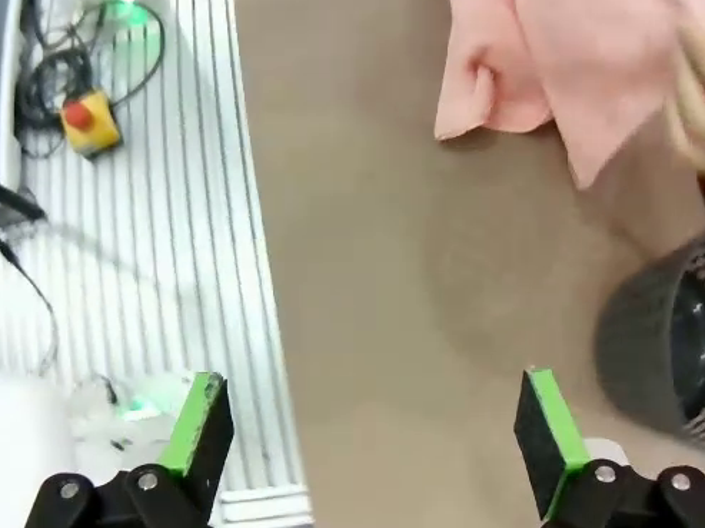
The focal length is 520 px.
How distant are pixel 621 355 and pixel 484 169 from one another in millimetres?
273

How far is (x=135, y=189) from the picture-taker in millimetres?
749

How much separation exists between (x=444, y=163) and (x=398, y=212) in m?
0.08

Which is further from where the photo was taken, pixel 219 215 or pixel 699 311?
pixel 219 215

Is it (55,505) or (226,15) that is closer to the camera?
(55,505)

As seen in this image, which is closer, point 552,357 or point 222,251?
point 552,357

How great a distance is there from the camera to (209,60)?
2.586ft

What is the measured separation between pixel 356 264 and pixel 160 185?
36.2cm

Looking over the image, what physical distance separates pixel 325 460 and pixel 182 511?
19.16 inches

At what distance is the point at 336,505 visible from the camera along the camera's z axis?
0.54m

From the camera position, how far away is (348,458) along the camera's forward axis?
54.9 cm

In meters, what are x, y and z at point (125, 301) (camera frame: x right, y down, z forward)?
(-0.338, 0.057, 0.717)

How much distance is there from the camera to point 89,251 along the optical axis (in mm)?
730

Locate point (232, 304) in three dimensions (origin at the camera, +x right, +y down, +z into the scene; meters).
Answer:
(-0.171, 0.057, 0.719)

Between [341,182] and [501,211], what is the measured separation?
0.638 ft

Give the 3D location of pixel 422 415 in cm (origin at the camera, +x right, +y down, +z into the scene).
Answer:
(7.8, 17.0, 55.9)

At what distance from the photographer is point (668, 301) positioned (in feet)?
1.32

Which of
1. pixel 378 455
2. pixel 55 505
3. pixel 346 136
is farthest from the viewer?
pixel 346 136

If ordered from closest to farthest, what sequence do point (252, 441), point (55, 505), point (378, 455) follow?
point (55, 505) < point (378, 455) < point (252, 441)

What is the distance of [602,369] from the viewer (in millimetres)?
548

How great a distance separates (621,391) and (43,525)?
1.818 ft

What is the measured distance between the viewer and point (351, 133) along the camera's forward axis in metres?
0.61

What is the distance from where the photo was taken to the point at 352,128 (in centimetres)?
61.3
